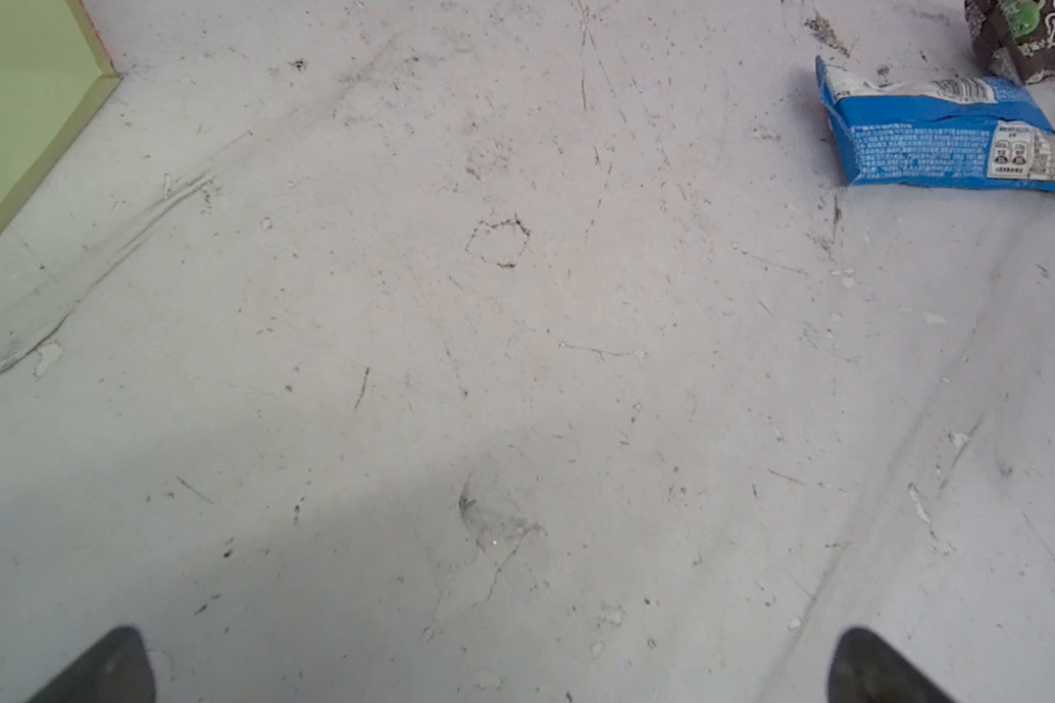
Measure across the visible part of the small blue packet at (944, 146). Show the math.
Physical size: about 5.0 cm
Endpoints: (941, 186), (951, 77)
Apparent size = sqrt((951 - 941)^2 + (186 - 77)^2) = 109 px
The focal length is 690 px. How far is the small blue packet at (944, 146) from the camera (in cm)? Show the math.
Depth = focal length * physical size / apparent size = 690 * 5.0 / 109 = 31.7 cm
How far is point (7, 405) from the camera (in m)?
0.20
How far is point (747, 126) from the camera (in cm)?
30.6
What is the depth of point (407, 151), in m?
0.27
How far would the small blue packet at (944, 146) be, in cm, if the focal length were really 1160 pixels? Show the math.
Depth = focal length * physical size / apparent size = 1160 * 5.0 / 109 = 53.2 cm
